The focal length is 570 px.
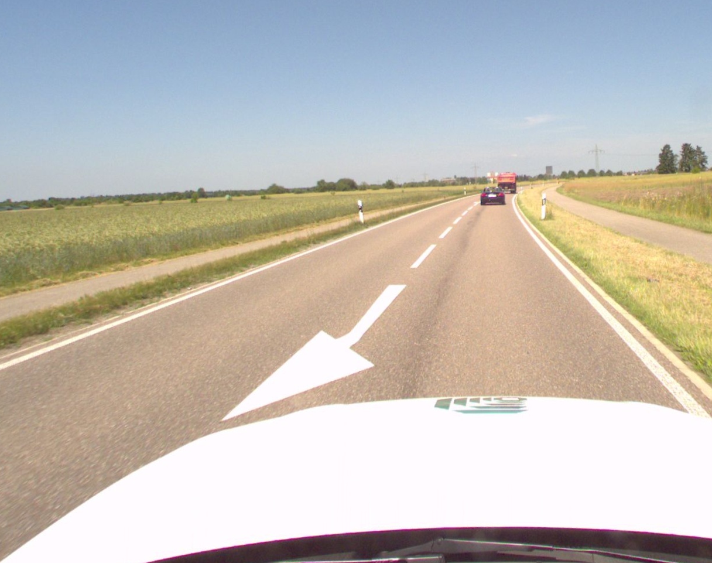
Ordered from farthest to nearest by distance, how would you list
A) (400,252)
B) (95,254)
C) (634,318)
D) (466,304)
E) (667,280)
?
(95,254), (400,252), (667,280), (466,304), (634,318)

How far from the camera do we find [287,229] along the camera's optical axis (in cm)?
3105

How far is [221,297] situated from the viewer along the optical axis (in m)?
8.69

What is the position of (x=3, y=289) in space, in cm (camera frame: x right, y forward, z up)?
(-750, 1458, 0)

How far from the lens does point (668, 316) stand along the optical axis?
5.69 metres

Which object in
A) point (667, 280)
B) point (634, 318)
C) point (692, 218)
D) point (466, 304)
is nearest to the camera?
point (634, 318)

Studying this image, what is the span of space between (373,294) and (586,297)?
293 cm

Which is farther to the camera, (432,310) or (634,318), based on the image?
(432,310)

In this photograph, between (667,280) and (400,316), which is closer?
(400,316)

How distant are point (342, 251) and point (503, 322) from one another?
806 centimetres

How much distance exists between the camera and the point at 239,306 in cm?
794

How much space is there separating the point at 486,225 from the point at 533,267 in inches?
395

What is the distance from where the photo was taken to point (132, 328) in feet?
23.2

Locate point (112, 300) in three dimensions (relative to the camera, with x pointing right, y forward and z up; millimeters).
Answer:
(-3199, 8787, -181)

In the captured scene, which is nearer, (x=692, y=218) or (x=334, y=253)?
(x=334, y=253)

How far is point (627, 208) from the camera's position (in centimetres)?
2967

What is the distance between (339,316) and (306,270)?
4.08 meters

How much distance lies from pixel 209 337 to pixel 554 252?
317 inches

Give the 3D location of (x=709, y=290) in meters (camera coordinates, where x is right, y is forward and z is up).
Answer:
(4.84, 7.14, -0.20)

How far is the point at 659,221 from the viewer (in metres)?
21.9

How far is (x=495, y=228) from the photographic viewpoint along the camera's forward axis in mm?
18802

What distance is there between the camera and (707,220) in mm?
19222

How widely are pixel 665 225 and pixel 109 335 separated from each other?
19657 mm
